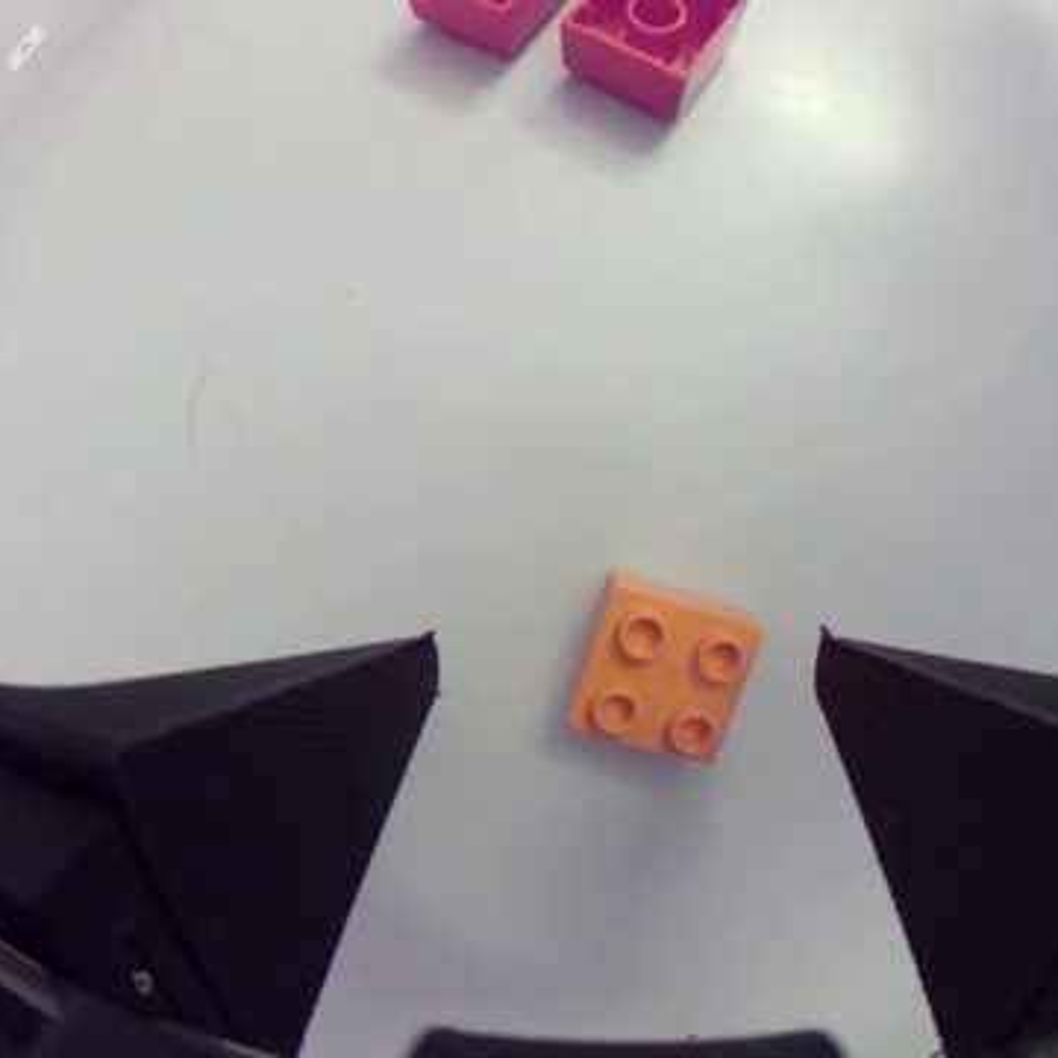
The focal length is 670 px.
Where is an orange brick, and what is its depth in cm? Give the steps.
Position in the image: (668, 668)
Endpoints: (585, 645), (738, 696)
Size in the image = sqrt((738 - 585)**2 + (696 - 645)**2) = 161 px
Physical size ~ 3.2 cm
Distance from the camera = focal length * physical size / size in the image = 670 * 3.2 / 161 = 13.3 cm
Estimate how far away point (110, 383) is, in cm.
13.7
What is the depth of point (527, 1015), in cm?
14.6
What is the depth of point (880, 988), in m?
0.152
